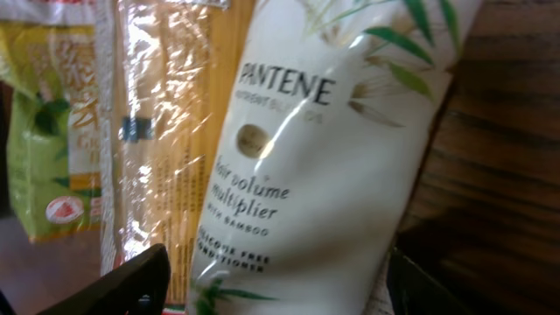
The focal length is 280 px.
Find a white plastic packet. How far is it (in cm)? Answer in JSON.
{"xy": [348, 60], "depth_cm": 6.3}
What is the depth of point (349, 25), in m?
0.063
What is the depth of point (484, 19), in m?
0.075
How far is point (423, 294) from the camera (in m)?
0.073
